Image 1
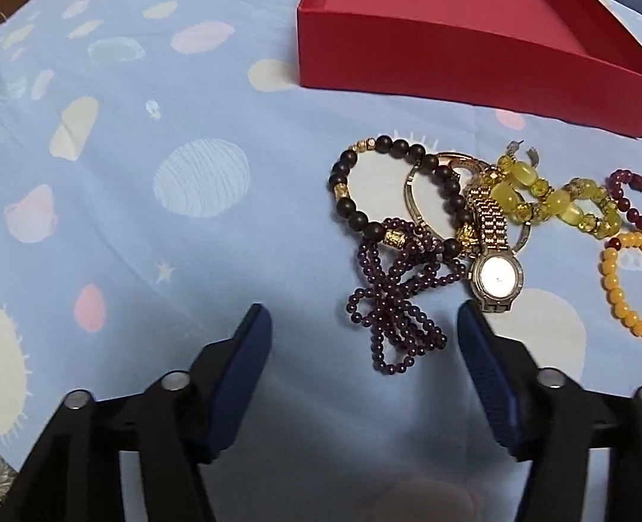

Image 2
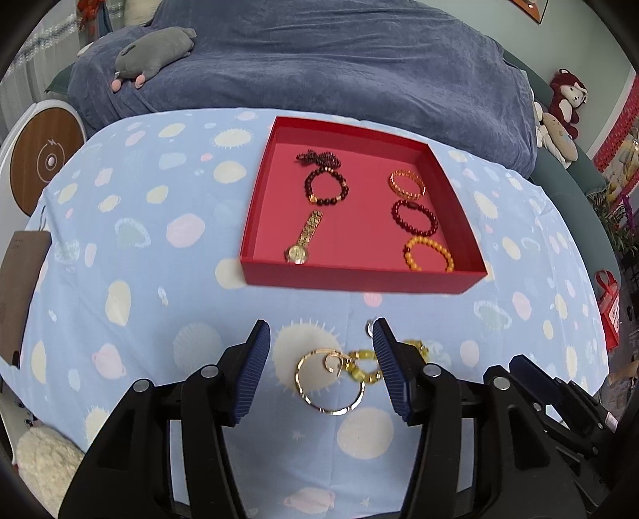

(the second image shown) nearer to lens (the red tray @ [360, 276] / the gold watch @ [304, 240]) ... The red tray
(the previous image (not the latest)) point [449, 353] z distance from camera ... 5 in
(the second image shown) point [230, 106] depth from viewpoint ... 27 in
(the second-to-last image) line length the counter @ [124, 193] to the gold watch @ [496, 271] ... 7 in
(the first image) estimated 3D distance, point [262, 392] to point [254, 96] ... 6 in
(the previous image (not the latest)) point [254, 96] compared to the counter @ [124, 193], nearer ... The counter @ [124, 193]
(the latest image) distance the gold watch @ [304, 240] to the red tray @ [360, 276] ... 3 in
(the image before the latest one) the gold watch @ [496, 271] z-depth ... 5 in
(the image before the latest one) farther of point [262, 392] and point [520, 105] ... Point [520, 105]
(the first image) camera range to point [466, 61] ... 6 in
